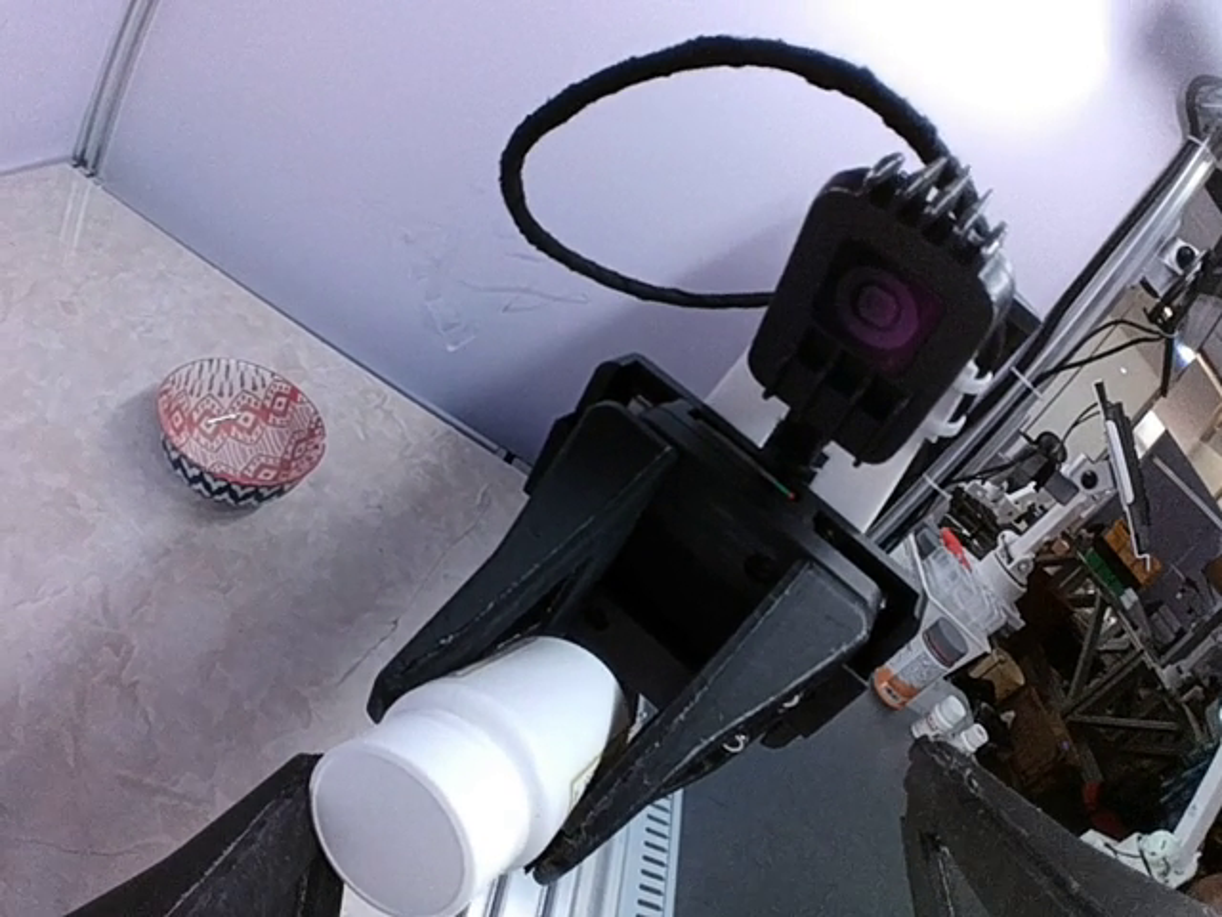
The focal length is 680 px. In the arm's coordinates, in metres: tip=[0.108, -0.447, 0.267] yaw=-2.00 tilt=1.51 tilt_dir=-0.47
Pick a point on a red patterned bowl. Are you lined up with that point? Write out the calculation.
Red patterned bowl: pixel (243, 434)
Going straight down, the gripper lands at: (599, 810)
Offset right in the picture ~ -0.158 m
Offset up in the picture ~ 0.324 m
Picture right, in the arm's axes = (cos(yaw), sin(yaw)) = (cos(-2.00), sin(-2.00)) = (-0.416, -0.909)
Picture up, in the arm's axes = (-sin(yaw), cos(yaw)) = (0.909, -0.416)
Move = offset right * picture right + offset up * picture up = -0.158 * (-0.416, -0.909) + 0.324 * (0.909, -0.416) = (0.360, 0.009) m
New position = tip + move = (0.108, -0.447) + (0.360, 0.009) = (0.468, -0.438) m
Length of the move = sqrt(0.360**2 + 0.009**2) = 0.360 m
Lined up (within 0.02 m)? 0.360 >= 0.02, so no
